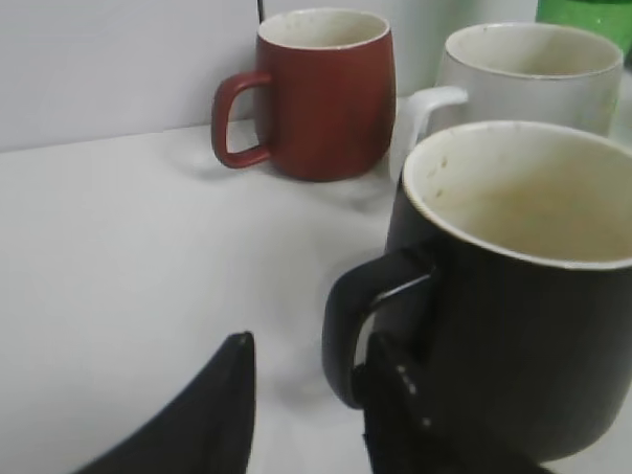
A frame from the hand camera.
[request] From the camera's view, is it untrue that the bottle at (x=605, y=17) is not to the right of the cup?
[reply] Yes.
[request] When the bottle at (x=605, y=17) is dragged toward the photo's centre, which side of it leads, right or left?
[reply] Left.
